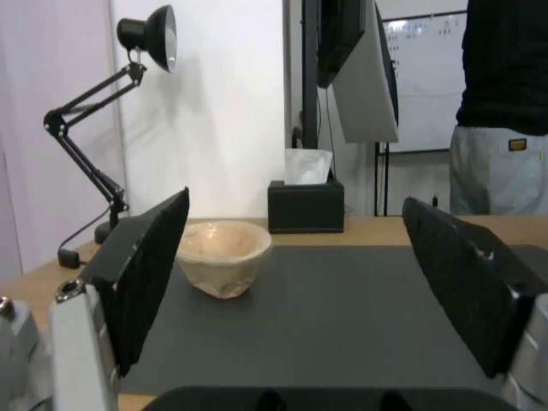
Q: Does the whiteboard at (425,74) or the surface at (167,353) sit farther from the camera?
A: the whiteboard at (425,74)
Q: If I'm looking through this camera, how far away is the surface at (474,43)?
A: 1.040 meters
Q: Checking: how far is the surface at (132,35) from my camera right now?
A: 0.697 meters
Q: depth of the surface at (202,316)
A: 0.407 meters
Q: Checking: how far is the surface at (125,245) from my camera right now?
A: 0.095 meters
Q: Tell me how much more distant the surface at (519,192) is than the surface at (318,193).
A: 0.245 meters
